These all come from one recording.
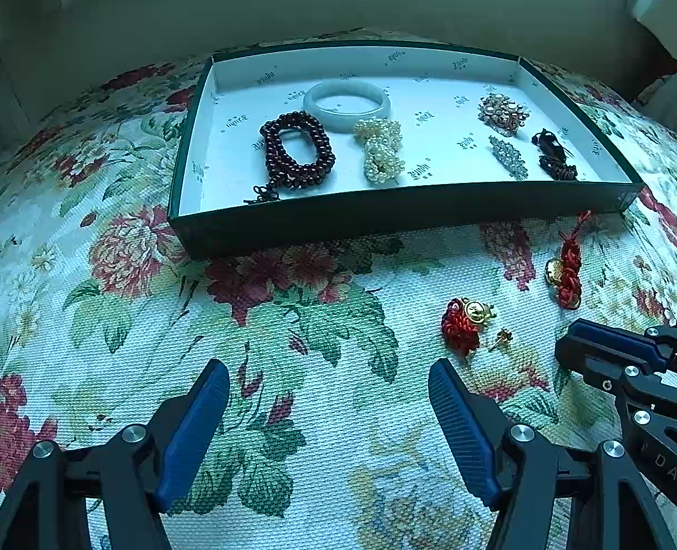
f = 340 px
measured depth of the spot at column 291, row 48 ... 10.4 inches.
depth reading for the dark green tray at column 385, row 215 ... 6.8 inches.
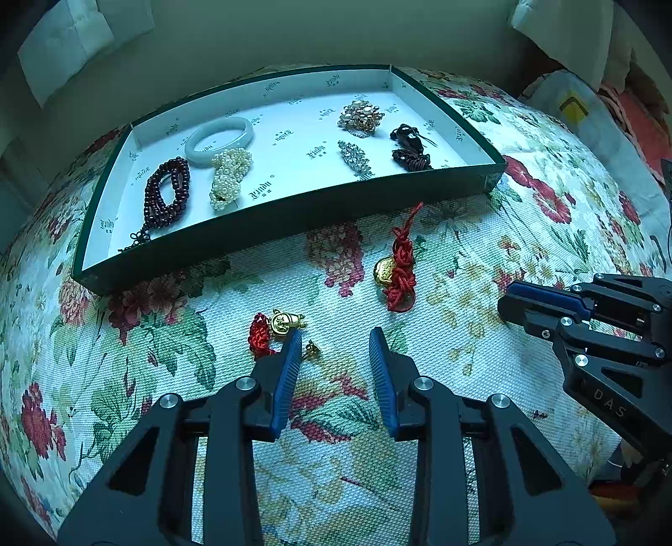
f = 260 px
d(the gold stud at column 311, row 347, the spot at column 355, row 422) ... 1.8 inches.
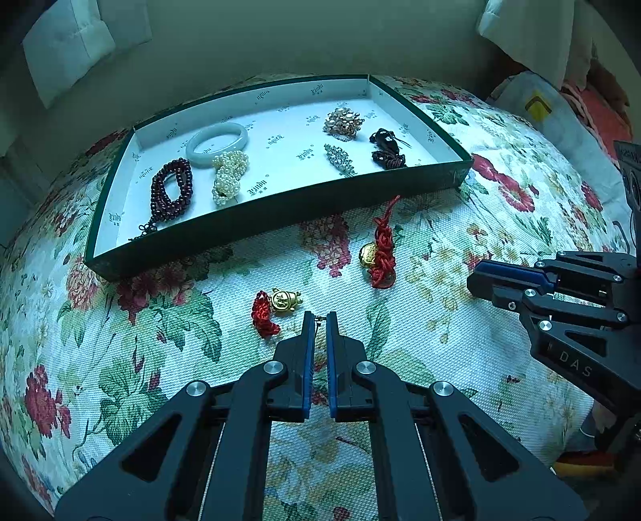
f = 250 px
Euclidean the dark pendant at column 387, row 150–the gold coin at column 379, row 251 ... 4.8 inches.
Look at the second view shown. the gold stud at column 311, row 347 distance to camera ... 5.1 inches.
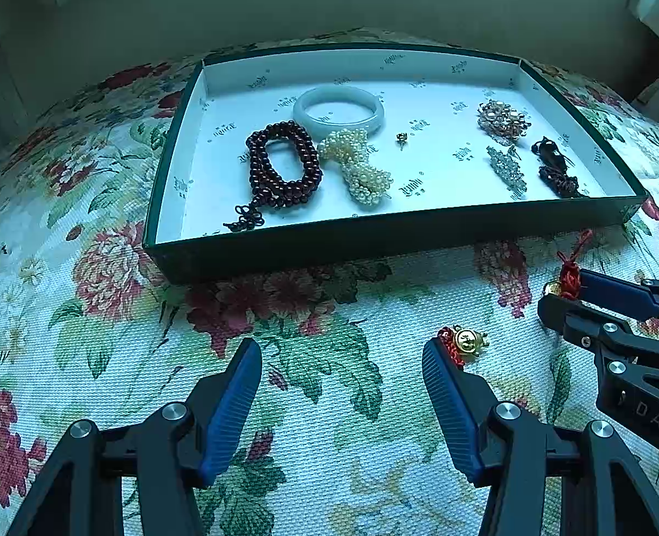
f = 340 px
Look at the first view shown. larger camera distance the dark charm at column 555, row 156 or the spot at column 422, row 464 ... The dark charm at column 555, row 156.
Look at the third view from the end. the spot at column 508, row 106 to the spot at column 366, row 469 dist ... 20.5 inches.
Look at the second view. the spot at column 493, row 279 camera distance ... 6.0 inches.
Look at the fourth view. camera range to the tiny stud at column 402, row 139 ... 8.9 inches.
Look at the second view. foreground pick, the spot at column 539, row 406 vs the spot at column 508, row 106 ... The spot at column 539, row 406.
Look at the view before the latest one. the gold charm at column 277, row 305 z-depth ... 5.6 inches.
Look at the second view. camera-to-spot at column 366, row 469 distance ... 4.0 inches.
